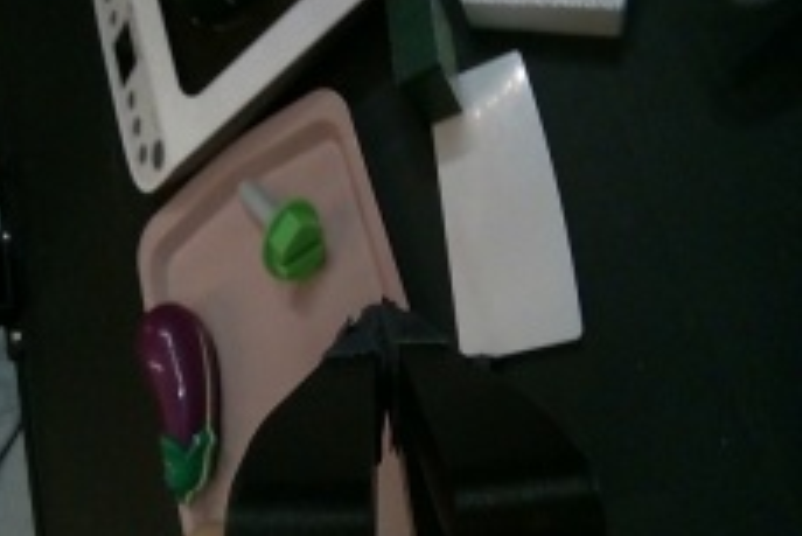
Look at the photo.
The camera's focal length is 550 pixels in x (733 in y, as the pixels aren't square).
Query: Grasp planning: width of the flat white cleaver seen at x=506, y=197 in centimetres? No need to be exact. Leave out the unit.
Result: 5
